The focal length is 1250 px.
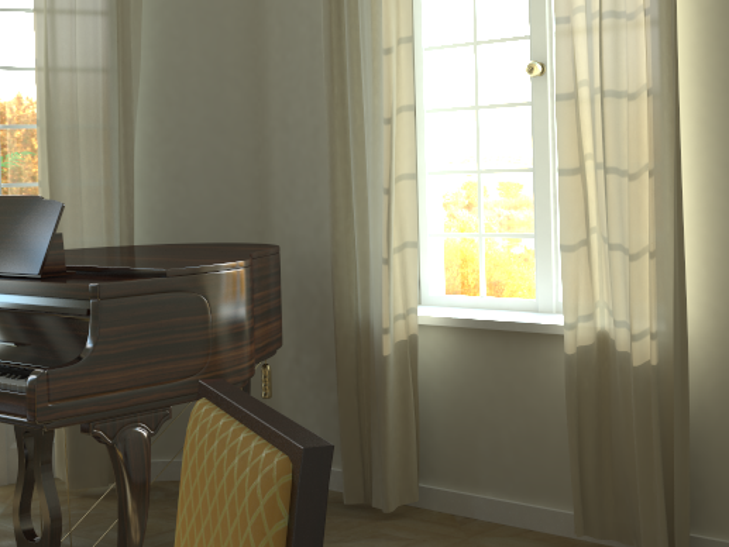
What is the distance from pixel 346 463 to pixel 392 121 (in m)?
1.52

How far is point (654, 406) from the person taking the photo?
15.2 ft

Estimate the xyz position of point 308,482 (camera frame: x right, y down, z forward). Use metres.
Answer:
(-0.08, 0.29, 1.78)

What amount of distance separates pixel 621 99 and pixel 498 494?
1.77m

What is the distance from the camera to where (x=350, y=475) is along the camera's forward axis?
559 cm

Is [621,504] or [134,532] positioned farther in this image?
[621,504]

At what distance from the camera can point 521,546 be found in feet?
16.5

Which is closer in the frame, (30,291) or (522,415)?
(30,291)

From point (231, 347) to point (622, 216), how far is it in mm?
1524

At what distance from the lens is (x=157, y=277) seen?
412cm

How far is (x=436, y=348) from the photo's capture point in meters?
5.52

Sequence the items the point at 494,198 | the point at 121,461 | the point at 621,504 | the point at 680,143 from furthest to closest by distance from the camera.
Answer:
the point at 494,198, the point at 621,504, the point at 680,143, the point at 121,461

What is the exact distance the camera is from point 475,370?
17.7 ft

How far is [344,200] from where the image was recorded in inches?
219

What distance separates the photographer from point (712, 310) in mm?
4683

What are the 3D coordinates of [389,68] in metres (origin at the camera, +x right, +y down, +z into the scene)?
(0.11, -0.86, 5.24)

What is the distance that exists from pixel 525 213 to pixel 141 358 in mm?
2151

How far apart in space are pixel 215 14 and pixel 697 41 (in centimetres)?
246

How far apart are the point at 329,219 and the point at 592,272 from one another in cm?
125

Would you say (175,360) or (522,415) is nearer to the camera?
(175,360)

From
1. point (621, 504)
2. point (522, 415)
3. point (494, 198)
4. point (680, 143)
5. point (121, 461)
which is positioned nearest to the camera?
point (121, 461)

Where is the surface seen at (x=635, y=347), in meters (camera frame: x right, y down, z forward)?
(0.98, 0.27, 4.65)

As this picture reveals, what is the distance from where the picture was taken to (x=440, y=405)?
218 inches
